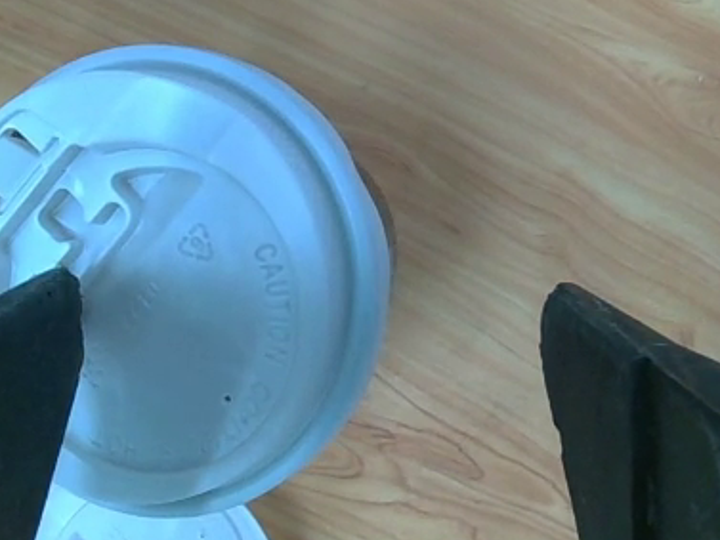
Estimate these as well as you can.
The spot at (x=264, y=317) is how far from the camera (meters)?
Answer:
0.142 m
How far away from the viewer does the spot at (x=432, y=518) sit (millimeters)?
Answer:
264 mm
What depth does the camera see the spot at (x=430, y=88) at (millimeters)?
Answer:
250 mm
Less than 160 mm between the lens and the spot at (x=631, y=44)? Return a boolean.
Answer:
false
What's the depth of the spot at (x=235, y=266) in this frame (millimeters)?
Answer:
141 mm
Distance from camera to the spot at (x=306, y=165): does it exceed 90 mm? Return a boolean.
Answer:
true
